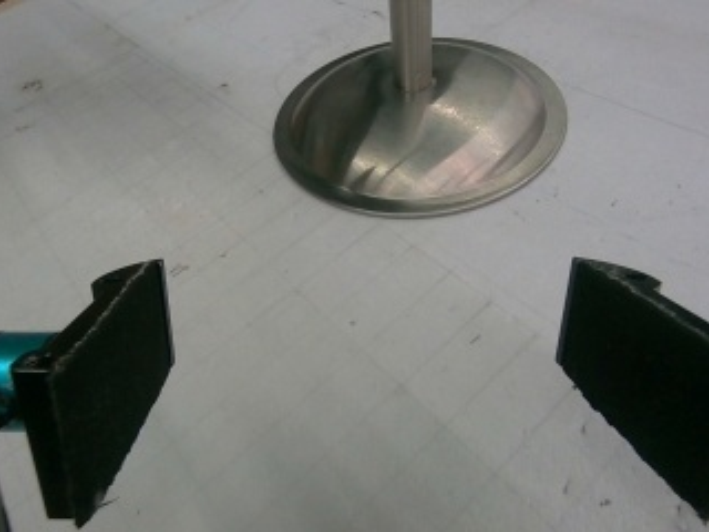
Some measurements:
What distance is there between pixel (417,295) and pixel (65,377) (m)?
0.14 meters

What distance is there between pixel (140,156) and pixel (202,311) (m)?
0.12 meters

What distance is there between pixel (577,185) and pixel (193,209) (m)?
0.18 meters

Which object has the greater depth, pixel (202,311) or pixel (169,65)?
pixel (169,65)

